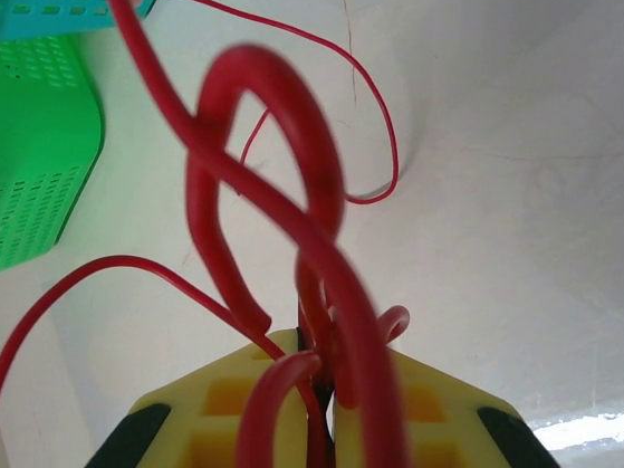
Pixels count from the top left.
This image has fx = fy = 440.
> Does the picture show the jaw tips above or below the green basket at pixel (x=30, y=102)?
below
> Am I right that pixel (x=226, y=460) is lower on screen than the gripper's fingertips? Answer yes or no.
yes
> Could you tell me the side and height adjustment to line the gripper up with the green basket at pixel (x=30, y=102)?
18.0 cm left, then 0.6 cm up
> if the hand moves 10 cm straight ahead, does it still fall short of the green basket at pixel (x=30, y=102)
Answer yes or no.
yes
